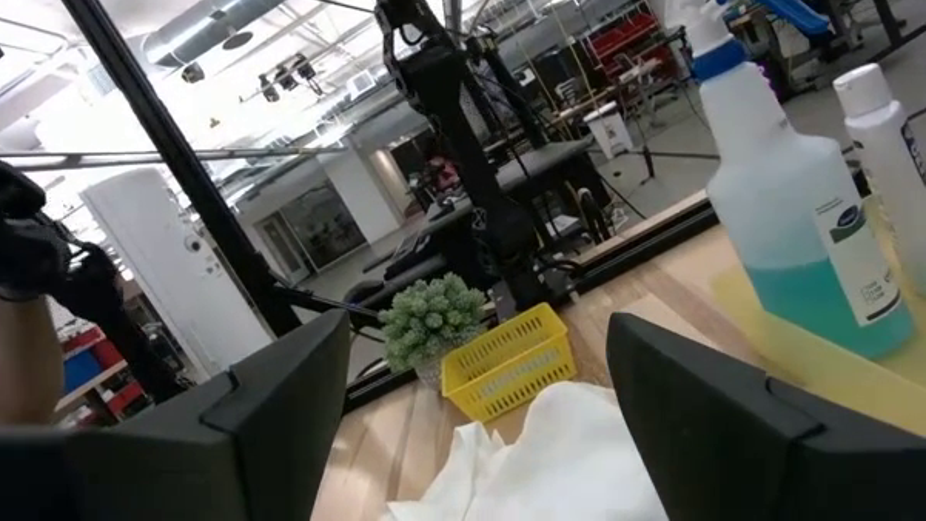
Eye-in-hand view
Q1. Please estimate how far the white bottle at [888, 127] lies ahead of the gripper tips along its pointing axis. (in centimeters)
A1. 26.2 cm

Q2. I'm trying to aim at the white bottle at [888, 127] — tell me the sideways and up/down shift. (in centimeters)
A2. 30.8 cm right / 1.2 cm up

